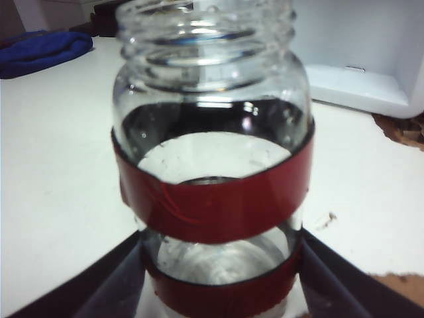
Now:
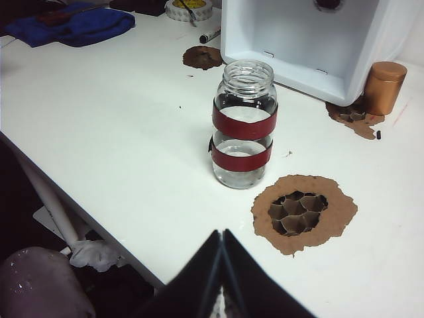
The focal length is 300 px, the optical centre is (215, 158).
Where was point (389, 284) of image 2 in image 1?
out of view
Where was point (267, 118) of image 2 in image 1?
[280, 163]
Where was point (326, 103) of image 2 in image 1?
[374, 115]
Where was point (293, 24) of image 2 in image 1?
[301, 1]
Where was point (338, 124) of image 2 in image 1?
[407, 150]
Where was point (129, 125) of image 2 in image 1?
[34, 188]
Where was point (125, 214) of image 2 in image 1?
out of view
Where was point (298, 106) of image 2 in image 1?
[328, 126]
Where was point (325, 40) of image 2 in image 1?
[357, 17]
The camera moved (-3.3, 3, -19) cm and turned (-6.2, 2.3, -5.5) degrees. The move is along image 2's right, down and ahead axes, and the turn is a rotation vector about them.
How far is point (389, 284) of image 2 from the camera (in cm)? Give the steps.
Match in image 1: out of view, so can't triangulate
Depth ≈ 26.4 cm
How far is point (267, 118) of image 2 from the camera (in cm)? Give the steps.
Match in image 1: (280, 163)
Lens distortion: small
Without the rotation = (280, 163) rotated by (6.2, -2.3, 5.5) degrees = (268, 136)
Parallax in y = 136 − 118 = 18 px
Pixels from centre = 136 − 158 = -22 px
Depth = (focal length × move down − pixels from centre × move ahead) ÷ parallax = (300 × 3 − (-22) × (-19)) ÷ 18 = (900 − 418) ÷ 18 = 482 ÷ 18 = 26.8 cm
